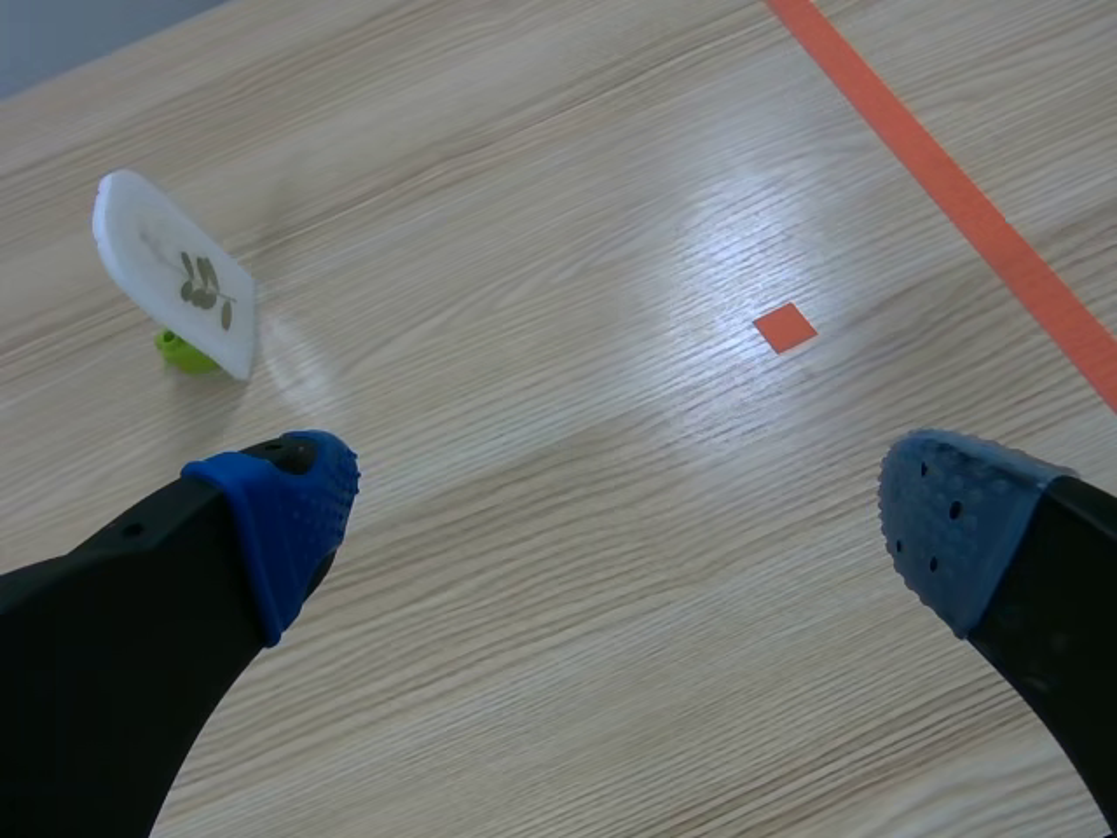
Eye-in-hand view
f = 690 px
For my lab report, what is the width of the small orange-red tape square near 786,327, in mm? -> I'd estimate 20 millimeters.
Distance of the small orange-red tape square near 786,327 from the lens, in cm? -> It's 30.5 centimeters away.
